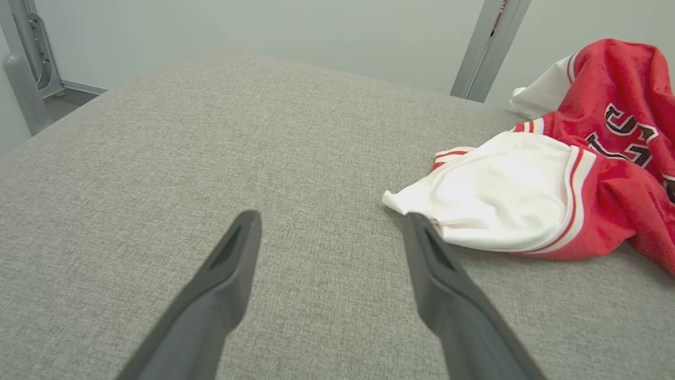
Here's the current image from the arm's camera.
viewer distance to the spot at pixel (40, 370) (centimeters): 14.1
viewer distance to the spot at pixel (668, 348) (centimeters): 19.6
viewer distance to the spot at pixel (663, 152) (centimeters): 27.8
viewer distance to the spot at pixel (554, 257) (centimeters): 22.3
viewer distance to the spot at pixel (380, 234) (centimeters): 22.5
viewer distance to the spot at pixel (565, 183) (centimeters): 22.8
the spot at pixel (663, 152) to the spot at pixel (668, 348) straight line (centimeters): 15.7
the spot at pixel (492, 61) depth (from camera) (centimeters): 70.9
